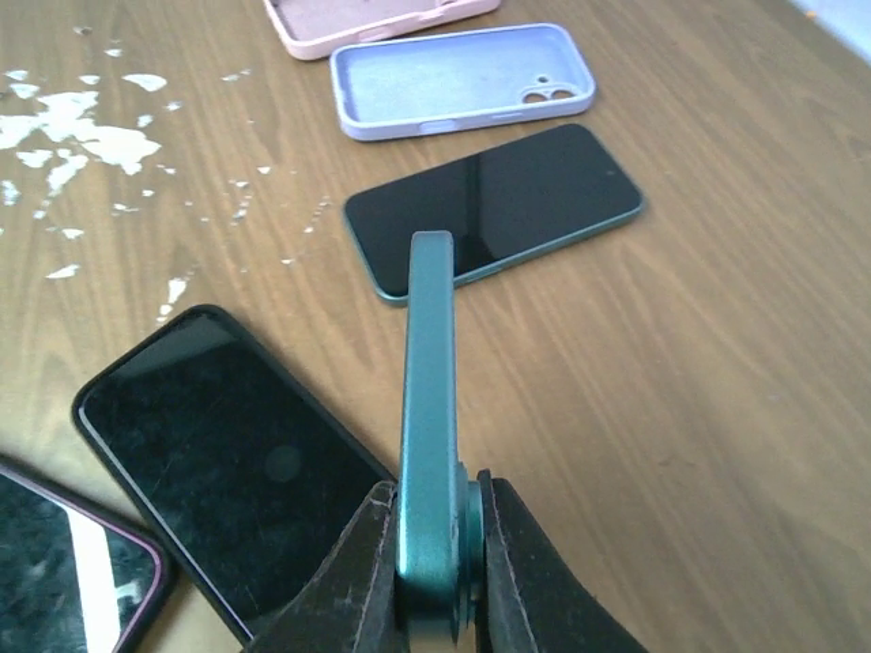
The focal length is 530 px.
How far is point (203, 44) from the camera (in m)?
0.35
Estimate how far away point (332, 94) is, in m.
0.32
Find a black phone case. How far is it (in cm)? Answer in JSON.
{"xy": [49, 489], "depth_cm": 20.7}
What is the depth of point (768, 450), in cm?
22.3
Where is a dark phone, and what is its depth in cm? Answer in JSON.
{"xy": [249, 479], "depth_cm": 20.7}
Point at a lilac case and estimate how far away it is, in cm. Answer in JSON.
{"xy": [482, 78], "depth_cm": 32.5}
